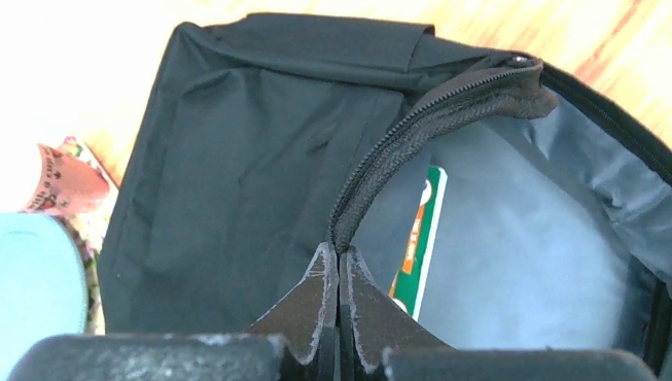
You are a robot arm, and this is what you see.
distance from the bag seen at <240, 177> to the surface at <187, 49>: 12.1 cm
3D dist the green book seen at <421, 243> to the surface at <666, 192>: 15.8 cm
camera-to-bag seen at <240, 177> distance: 35.8 cm
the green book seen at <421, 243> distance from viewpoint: 33.6 cm
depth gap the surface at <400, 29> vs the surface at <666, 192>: 9.0 cm
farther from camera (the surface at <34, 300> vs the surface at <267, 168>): The surface at <34, 300>
